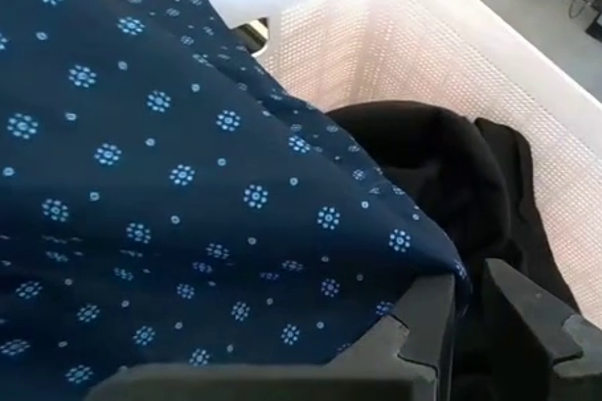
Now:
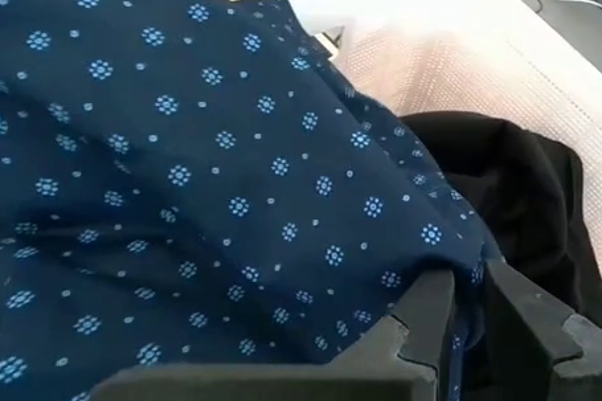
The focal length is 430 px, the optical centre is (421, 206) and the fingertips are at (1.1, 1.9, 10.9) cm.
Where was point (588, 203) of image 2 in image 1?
[539, 185]
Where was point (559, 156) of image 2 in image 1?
[502, 142]
